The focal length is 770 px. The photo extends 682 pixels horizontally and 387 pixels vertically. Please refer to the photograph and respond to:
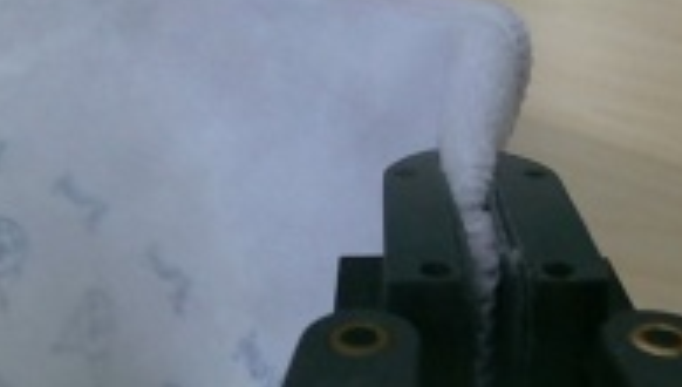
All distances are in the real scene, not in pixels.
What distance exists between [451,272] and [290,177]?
7.8cm

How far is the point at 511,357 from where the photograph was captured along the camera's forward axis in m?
0.08

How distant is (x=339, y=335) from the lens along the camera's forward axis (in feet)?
0.23

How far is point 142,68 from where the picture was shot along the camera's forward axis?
18.2cm

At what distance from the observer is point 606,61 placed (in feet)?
1.22

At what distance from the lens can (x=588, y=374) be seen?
7.2 cm

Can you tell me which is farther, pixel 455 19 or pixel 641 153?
pixel 641 153

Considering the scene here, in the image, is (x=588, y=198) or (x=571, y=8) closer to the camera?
(x=588, y=198)

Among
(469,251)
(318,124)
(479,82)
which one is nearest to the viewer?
(469,251)

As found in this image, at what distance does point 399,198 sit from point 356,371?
0.105 feet

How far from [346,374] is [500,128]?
0.06 meters

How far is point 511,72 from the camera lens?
12.0 centimetres

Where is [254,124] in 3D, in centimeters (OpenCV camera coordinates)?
(-1.8, -1.5, 16.3)

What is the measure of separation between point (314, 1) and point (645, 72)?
253mm

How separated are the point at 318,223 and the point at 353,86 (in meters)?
0.03

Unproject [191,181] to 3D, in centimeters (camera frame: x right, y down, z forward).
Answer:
(-3.3, -0.3, 17.1)

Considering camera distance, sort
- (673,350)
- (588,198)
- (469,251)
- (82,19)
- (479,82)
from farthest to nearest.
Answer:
(588,198), (82,19), (479,82), (469,251), (673,350)

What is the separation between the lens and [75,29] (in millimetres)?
193

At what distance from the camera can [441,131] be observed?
0.396ft

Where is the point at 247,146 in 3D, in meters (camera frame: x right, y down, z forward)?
(-0.019, -0.010, 0.163)

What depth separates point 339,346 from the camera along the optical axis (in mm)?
69

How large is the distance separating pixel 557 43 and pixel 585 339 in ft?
1.14
